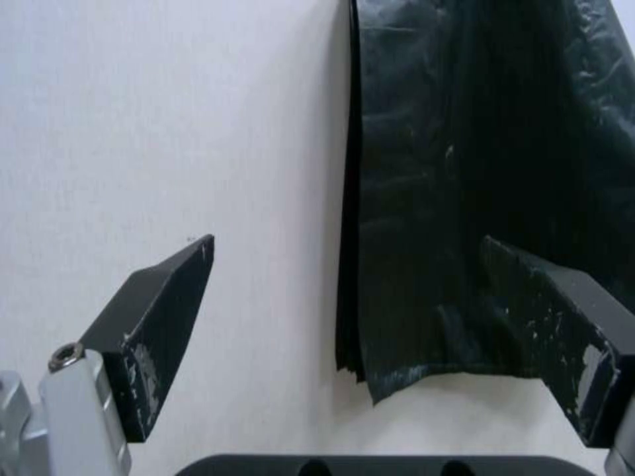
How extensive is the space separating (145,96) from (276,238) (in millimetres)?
157

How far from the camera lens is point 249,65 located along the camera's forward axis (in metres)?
0.302

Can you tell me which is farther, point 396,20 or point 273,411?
point 273,411

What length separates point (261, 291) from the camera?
33.8cm

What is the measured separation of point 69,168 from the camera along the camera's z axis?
299mm

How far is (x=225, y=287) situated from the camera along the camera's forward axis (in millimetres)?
332

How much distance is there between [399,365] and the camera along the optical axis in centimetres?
31.4

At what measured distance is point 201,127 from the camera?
0.306 m

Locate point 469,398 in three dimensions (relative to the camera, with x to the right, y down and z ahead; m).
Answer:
(0.185, 0.145, 0.395)

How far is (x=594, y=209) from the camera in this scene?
0.293 meters

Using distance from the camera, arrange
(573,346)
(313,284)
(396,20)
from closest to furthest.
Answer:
(573,346) < (396,20) < (313,284)

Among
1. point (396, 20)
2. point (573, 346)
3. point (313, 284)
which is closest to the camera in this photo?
point (573, 346)

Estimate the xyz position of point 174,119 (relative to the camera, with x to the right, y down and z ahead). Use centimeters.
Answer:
(-13.4, -8.4, 30.2)

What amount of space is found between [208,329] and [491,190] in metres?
0.296

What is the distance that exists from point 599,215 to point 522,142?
0.289ft

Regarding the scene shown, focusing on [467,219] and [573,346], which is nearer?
[573,346]

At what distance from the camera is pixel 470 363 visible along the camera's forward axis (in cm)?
33.2

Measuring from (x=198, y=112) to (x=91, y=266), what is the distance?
0.154 meters

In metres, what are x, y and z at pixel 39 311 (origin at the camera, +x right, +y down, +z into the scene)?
(-0.274, 0.052, 0.315)

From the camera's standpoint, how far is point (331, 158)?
0.324 meters

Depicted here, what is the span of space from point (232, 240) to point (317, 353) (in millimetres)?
130

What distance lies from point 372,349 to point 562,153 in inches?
8.51

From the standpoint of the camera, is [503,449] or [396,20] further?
[503,449]
